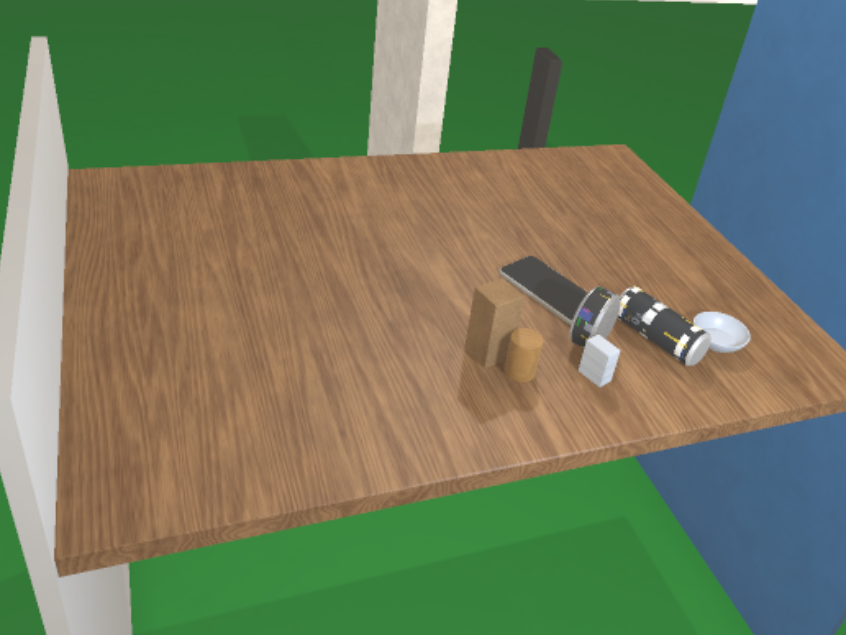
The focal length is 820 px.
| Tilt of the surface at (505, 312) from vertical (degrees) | 1° |
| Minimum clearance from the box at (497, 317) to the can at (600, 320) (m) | 0.078 m |
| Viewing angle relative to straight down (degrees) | 52° |
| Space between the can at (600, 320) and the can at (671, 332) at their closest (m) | 0.021 m |
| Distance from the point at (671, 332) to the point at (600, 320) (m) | 0.111 m |
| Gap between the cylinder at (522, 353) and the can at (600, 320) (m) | 0.059 m |
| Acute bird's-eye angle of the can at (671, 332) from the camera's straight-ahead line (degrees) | 44° |
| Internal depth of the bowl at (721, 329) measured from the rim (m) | 0.019 m |
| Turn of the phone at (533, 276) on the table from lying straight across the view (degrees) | 50° |
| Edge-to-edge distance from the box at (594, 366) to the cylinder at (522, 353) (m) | 0.059 m |
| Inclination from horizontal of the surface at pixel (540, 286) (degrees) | 1° |
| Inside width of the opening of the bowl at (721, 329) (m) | 0.077 m |
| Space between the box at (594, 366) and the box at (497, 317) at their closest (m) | 0.089 m |
